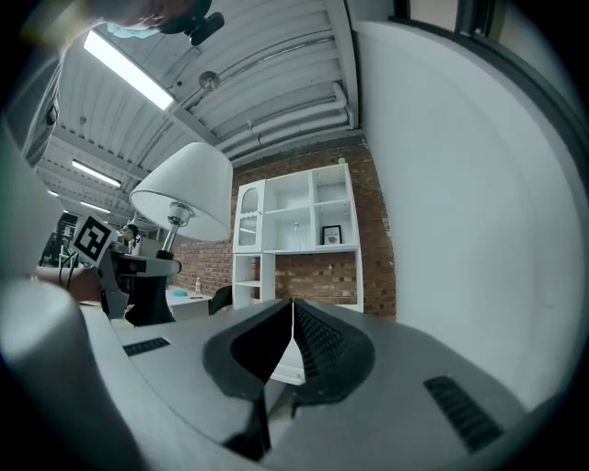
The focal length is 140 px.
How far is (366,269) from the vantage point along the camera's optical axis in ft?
3.448

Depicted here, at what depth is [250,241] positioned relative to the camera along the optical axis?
43.13 inches

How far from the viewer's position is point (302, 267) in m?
1.231

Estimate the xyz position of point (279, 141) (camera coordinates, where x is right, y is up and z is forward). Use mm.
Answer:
(-192, 1089, 1464)

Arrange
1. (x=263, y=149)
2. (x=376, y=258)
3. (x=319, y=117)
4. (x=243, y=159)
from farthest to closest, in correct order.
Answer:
1. (x=243, y=159)
2. (x=263, y=149)
3. (x=319, y=117)
4. (x=376, y=258)

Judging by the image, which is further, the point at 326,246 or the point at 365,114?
the point at 365,114

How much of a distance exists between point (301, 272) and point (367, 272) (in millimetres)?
567

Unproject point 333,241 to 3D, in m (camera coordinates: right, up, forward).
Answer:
(0.299, -0.064, 1.071)

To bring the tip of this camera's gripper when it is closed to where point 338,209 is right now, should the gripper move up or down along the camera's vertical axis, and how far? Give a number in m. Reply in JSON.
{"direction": "up", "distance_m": 0.240}

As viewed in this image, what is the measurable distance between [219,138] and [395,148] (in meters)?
2.197

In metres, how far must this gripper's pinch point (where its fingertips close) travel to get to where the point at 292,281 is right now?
1.191

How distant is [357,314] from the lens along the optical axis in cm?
7.9

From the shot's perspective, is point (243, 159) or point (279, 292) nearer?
point (279, 292)

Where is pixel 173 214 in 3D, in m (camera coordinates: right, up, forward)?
(-0.239, 0.036, 0.220)

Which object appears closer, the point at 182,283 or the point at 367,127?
the point at 367,127

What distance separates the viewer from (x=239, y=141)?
1368 millimetres

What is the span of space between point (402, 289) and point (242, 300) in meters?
1.281

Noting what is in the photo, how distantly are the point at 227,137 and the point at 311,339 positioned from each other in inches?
94.97

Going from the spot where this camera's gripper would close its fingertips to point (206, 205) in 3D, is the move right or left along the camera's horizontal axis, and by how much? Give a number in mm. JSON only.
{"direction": "left", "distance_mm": 134}

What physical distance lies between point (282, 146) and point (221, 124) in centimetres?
91.9

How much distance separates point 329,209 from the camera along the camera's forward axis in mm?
1045

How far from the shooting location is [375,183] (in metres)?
1.166

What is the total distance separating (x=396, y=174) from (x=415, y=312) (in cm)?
88.9

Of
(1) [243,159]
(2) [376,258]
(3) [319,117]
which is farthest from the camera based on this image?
(1) [243,159]

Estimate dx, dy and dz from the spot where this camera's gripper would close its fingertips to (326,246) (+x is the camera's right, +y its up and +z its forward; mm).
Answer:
(205, -35, 775)

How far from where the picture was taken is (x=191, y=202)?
177 mm

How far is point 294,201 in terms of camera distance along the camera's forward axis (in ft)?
4.359
